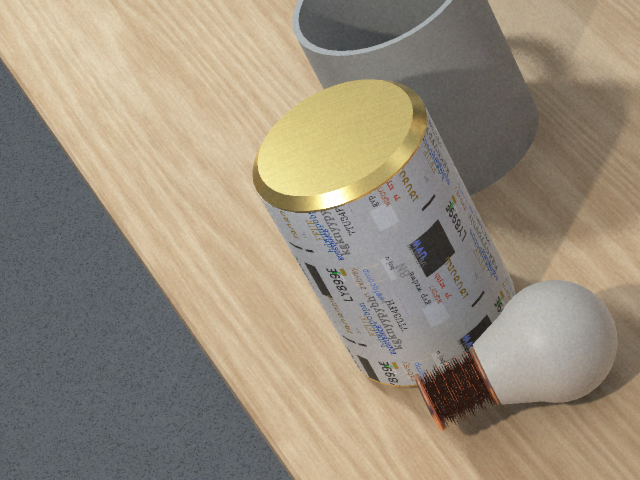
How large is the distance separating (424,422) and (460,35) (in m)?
0.169

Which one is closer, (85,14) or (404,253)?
(404,253)

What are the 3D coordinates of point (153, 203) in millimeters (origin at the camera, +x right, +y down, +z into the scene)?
(-79, -17, 1195)

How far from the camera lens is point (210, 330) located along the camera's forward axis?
111.0 cm

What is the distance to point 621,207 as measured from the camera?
105.9 cm

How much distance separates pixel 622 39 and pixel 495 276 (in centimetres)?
17.5

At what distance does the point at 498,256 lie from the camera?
1029 mm

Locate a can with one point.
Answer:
(382, 228)

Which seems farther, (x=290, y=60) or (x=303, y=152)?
(x=290, y=60)

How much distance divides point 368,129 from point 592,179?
141 mm

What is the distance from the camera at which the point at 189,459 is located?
2027 mm

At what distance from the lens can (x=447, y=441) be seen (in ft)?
3.279

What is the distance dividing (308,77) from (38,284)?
1097 mm

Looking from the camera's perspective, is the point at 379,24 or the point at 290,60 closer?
the point at 379,24

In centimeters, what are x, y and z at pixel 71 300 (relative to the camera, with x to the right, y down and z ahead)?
(-22.1, 5.4, 224.4)

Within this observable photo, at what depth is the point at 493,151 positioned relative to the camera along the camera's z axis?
43.17 inches

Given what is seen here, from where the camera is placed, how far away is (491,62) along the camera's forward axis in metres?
1.082

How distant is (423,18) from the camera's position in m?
1.137
